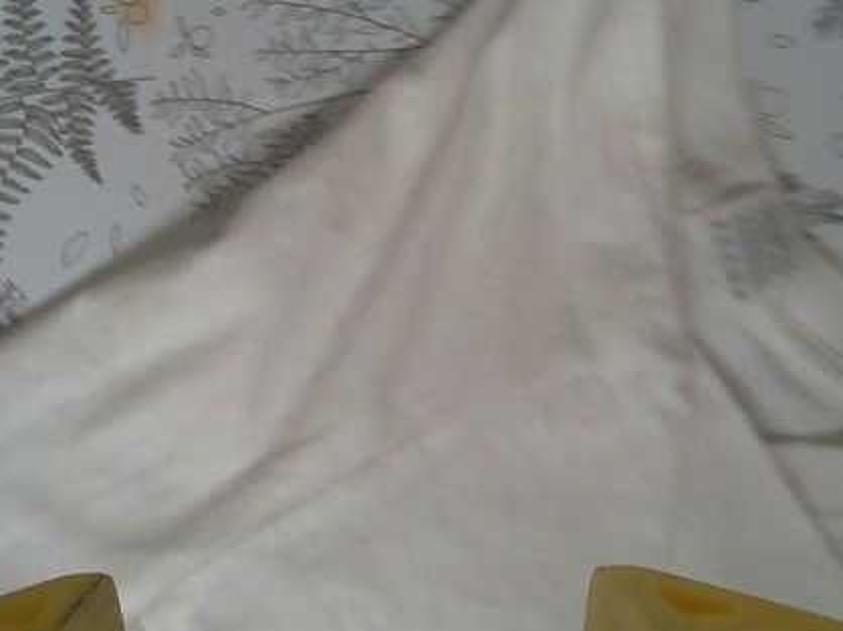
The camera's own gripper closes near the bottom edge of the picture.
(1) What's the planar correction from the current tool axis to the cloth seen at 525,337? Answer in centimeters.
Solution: right 5.3 cm, down 3.5 cm
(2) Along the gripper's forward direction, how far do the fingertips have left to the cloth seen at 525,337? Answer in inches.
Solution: 5.4 in
